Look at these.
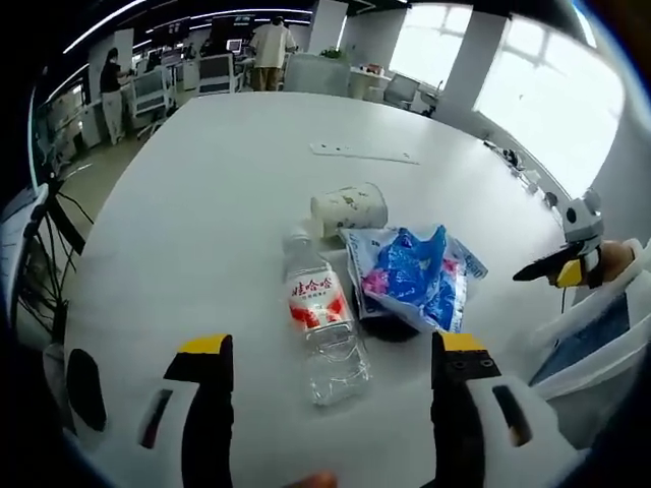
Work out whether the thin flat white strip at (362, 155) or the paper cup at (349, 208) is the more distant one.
The thin flat white strip.
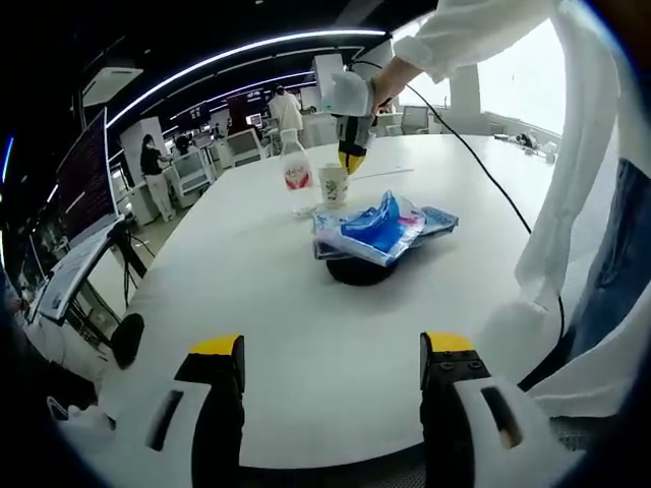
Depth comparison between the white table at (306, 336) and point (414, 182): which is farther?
Point (414, 182).
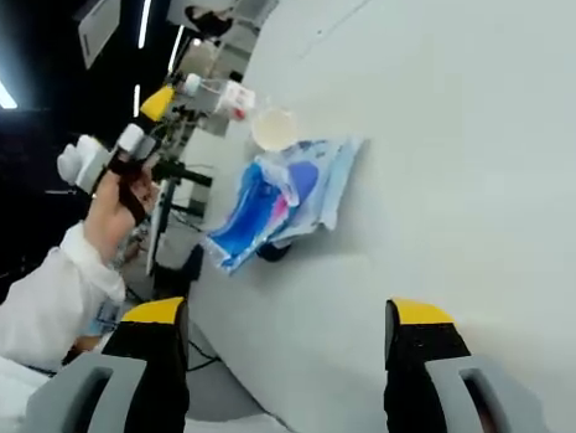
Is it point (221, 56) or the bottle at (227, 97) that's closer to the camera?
The bottle at (227, 97).
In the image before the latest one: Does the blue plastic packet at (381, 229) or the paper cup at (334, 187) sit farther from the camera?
The paper cup.
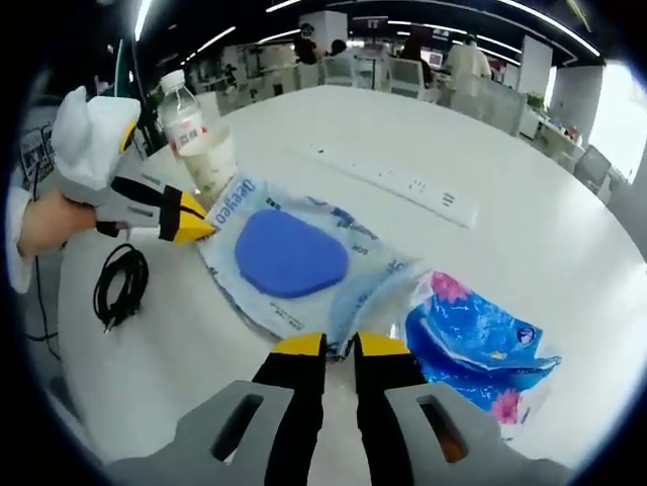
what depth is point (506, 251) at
7.1 inches.
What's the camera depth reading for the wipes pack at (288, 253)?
6.7 inches.
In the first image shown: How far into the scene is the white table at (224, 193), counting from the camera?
11.8 inches.
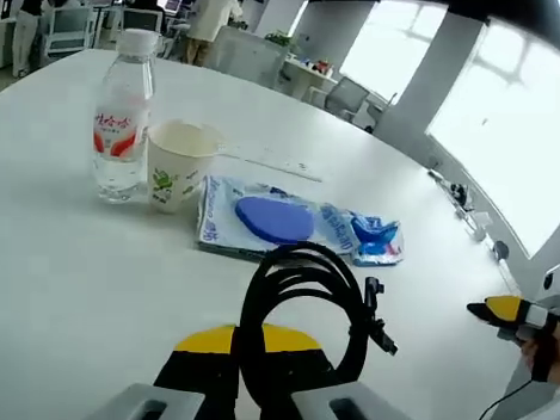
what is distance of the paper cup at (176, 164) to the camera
8.4 inches.
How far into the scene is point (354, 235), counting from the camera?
13.3 inches.
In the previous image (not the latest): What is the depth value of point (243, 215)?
8.3 inches.
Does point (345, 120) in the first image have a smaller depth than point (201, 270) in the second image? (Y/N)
N.
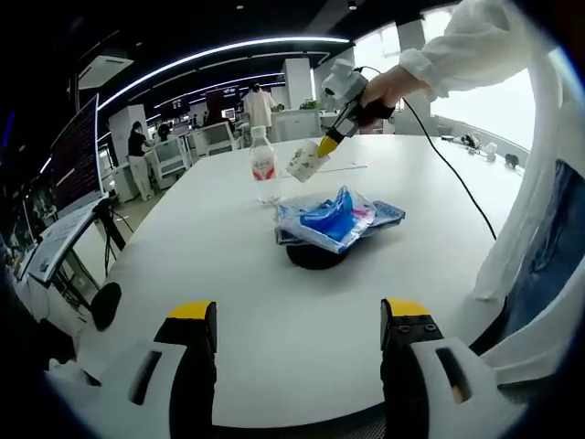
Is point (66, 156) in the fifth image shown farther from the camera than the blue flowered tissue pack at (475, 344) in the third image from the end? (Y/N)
Y.
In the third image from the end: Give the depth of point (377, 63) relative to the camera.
97.2 inches.
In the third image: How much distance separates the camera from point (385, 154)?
8.4 inches.
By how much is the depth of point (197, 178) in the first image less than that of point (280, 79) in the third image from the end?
122.4 inches.
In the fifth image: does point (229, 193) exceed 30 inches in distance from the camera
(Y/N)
N.
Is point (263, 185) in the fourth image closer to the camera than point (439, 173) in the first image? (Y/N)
Y.
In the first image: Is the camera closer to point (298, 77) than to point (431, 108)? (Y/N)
Y.
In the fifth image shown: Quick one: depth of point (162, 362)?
5.9 inches.
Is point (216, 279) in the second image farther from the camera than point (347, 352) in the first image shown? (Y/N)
Y.
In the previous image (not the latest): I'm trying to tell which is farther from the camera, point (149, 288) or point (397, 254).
Point (397, 254).
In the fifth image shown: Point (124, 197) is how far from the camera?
9.2 inches.
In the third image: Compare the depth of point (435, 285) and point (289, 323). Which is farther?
Point (289, 323).
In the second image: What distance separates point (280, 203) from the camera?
20.2 inches.
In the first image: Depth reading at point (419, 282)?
7.6 inches.
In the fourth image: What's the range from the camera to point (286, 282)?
6.0 inches.
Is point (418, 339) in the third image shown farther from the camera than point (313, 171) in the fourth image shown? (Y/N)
N.
